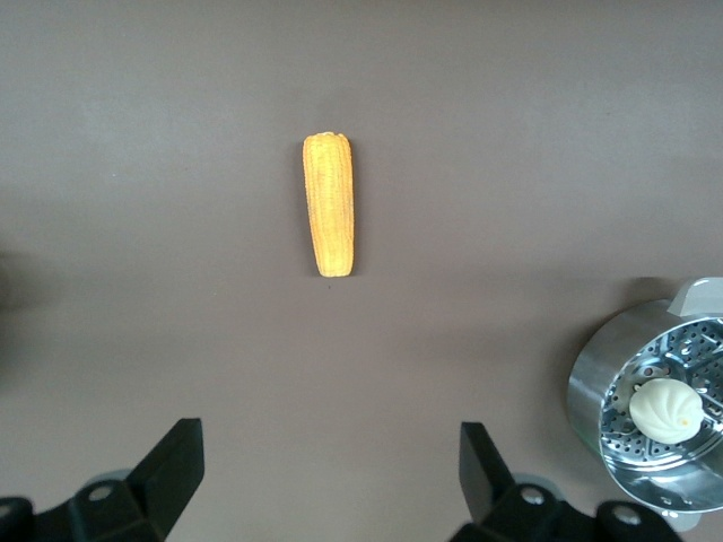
<question>Report the depth value at the point at 158,111. Give it in millimeters.</question>
<answer>476mm</answer>
<question>Is it the point at 18,190 or the point at 568,498 that's closer to the camera?</question>
<answer>the point at 18,190</answer>
<question>The point at 537,437 or the point at 696,114, which one's closer?</question>
<answer>the point at 696,114</answer>
<question>what's the real distance the point at 537,437 to the point at 568,498
Give it in millimeters.</question>
<answer>107mm</answer>
<question>please estimate depth for the point at 394,525
Give it in millimeters.</question>
<answer>591mm</answer>
